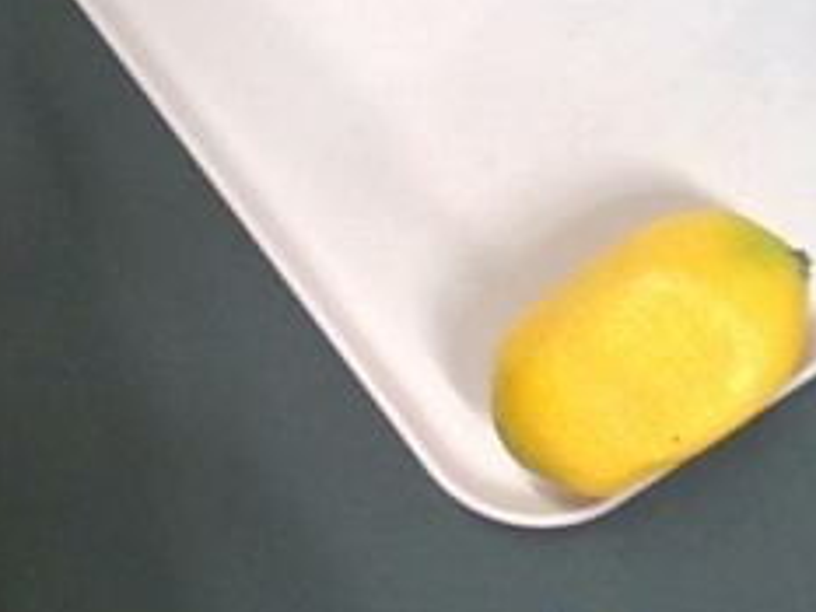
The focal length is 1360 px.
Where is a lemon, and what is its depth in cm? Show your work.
Pixel: (667, 344)
Edge pixels: (508, 447), (799, 253)
Span in pixels = √((799 - 508)² + (447 - 253)²) = 350 px
Real span ≈ 8.4 cm
Depth = focal length × real span / span in pixels = 1360 × 8.4 / 350 = 32.6 cm
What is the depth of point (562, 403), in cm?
32.4
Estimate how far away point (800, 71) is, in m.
0.34
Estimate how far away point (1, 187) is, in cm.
39.8
